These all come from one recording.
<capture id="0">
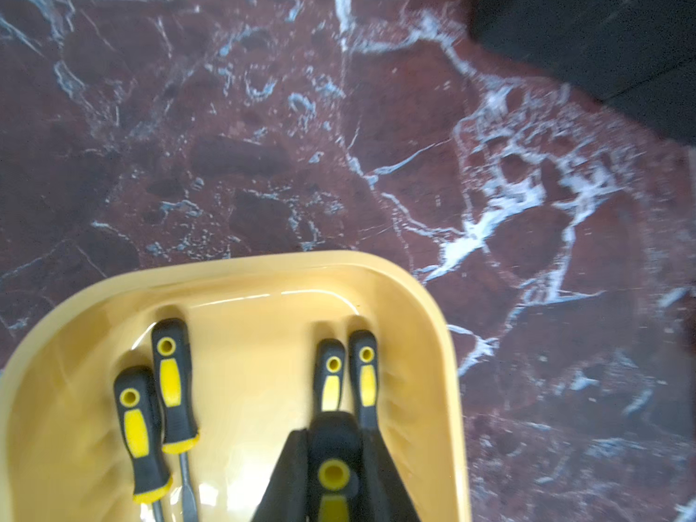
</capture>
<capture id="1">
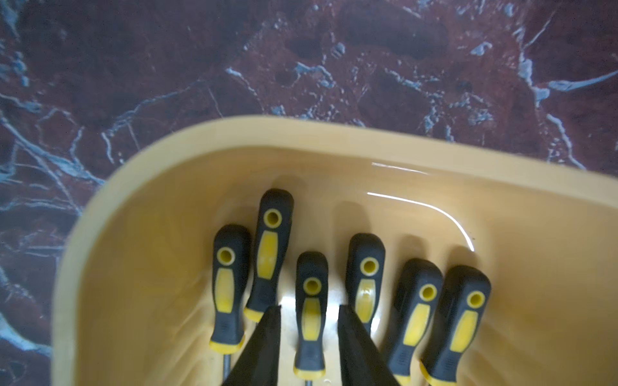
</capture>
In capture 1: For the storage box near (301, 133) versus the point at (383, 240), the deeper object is the point at (383, 240).
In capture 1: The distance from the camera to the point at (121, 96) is 11 cm.
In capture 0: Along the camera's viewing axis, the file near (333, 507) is 7 cm out.
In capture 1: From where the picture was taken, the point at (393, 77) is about 11 cm away.
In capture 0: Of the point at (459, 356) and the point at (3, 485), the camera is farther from the point at (459, 356).
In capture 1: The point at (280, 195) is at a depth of 10 cm.
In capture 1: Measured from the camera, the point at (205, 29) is 10 cm away.
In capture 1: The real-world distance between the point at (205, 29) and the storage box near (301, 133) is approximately 10 cm.
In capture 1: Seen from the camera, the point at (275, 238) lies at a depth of 10 cm.
